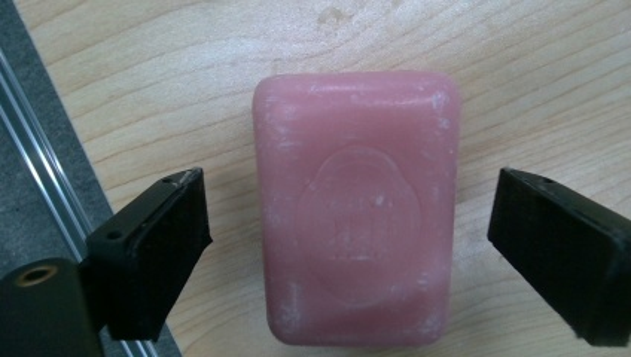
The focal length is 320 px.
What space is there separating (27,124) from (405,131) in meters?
1.082

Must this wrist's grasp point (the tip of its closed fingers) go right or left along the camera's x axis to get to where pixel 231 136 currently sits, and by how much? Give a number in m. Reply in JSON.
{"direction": "left", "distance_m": 0.038}

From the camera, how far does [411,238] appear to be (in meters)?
0.083

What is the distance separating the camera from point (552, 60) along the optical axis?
0.099m

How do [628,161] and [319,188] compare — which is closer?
[319,188]

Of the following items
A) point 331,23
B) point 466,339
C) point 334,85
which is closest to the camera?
point 334,85

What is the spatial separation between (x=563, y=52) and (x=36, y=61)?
1.060 m

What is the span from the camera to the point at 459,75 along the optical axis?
0.332 feet

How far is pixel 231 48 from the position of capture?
10.2 cm

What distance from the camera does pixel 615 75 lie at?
9.9cm

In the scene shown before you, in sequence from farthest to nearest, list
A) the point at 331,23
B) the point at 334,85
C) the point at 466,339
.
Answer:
the point at 466,339, the point at 331,23, the point at 334,85

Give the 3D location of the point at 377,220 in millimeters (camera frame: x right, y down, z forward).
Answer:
(16, 11, 82)

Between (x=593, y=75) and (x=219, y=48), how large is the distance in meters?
0.117

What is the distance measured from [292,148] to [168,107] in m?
0.053

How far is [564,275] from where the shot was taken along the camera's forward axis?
0.068 meters

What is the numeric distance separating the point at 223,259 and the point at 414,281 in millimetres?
68

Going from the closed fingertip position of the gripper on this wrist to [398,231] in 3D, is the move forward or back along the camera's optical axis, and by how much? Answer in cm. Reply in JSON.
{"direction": "back", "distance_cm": 3.0}

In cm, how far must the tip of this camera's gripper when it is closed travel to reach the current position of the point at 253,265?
4.2

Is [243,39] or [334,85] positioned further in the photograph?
[243,39]

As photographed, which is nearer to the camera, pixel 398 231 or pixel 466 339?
pixel 398 231

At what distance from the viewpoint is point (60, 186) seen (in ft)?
2.832

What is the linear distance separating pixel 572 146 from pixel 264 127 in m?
0.099

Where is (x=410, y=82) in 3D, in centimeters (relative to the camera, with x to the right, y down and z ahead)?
(2.1, -2.1, 7.1)

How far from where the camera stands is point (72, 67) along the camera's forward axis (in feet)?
0.347

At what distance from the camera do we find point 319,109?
0.079 meters

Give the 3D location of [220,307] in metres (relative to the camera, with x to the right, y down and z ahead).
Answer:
(-0.035, 0.049, 0.122)

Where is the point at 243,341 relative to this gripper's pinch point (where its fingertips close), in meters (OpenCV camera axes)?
(-0.038, 0.057, 0.012)
